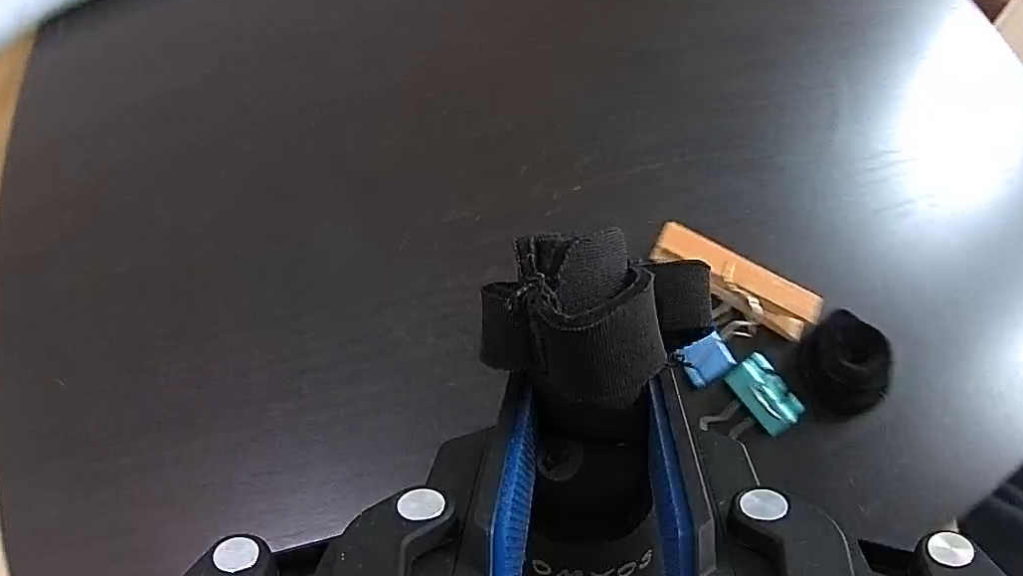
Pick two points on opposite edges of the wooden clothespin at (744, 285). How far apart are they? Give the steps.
Actual size ≈ 6.2 cm
Endpoints: (657, 239), (813, 322)
Size in the image = √((813 - 657)² + (322 - 239)²) = 177 px
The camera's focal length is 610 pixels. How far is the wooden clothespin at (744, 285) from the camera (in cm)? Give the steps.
Distance from the camera = focal length × actual size / size in the image = 610 × 6.2 / 177 = 21.4 cm
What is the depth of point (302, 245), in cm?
20.1
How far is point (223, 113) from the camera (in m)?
0.220
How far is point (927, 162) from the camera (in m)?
0.269
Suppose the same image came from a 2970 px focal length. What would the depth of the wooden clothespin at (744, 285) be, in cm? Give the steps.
Distance from the camera = focal length × actual size / size in the image = 2970 × 6.2 / 177 = 104.0 cm
